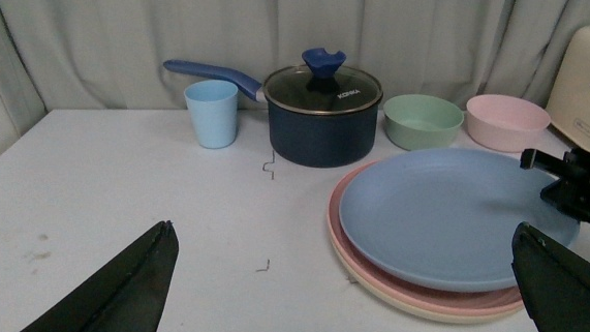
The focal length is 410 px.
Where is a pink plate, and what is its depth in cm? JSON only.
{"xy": [437, 305], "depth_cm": 35.2}
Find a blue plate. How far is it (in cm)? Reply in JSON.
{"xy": [433, 215], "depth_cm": 45.2}
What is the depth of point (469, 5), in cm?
61.5
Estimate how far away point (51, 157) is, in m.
0.596
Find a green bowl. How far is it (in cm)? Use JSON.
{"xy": [424, 112], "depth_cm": 67.2}
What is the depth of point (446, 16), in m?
0.623
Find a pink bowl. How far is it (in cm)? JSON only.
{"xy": [518, 119], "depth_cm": 66.4}
